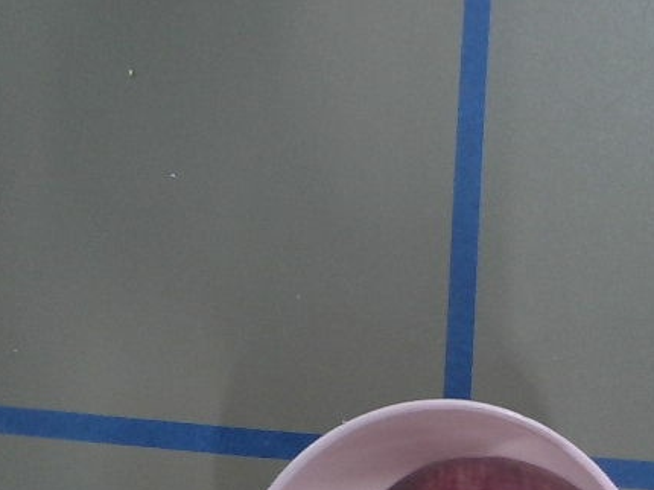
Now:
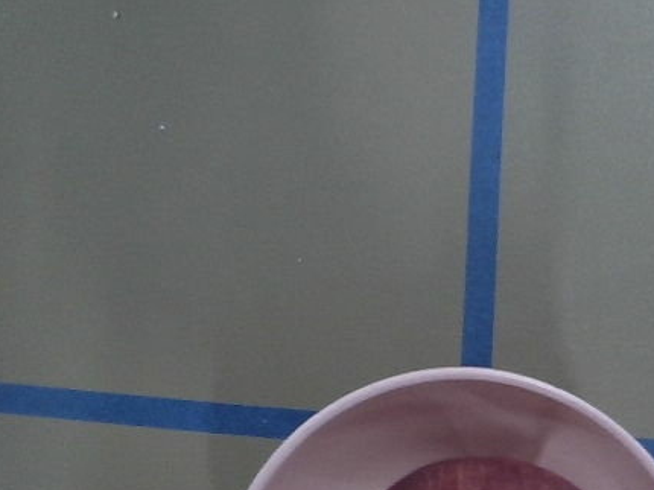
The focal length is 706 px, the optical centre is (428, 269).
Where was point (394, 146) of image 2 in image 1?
[384, 194]
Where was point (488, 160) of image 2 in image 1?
[469, 207]
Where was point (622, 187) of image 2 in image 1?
[588, 233]
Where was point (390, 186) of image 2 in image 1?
[380, 230]
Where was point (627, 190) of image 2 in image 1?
[592, 236]
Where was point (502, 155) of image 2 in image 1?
[481, 203]
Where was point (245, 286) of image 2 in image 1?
[248, 321]
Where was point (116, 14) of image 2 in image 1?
[130, 70]
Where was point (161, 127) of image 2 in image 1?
[172, 174]
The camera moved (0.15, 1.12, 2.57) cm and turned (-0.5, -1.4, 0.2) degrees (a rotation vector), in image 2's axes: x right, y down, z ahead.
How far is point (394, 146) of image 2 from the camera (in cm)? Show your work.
In image 1: (384, 194)
Lens distortion: small
Without the rotation = (384, 194) rotated by (0.5, 1.4, -0.2) degrees = (401, 188)
Disparity in y = 188 − 146 = 42 px
Pixels from centre = 188 − 269 = -81 px
Depth = (focal length × move down − pixels from centre × move ahead) / disparity = (706 × 1.12 − (-81) × 2.57) / 42 = (790.72 − (-208.17)) / 42 = 998.89 / 42 = 23.8 cm
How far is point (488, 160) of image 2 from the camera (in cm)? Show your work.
In image 1: (469, 207)
Lens distortion: small
Without the rotation = (469, 207) rotated by (0.5, 1.4, -0.2) degrees = (486, 201)
Disparity in y = 201 − 160 = 41 px
Pixels from centre = 201 − 269 = -68 px
Depth = (focal length × move down − pixels from centre × move ahead) / disparity = (706 × 1.12 − (-68) × 2.57) / 41 = (790.72 − (-174.76)) / 41 = 965.48 / 41 = 23.5 cm
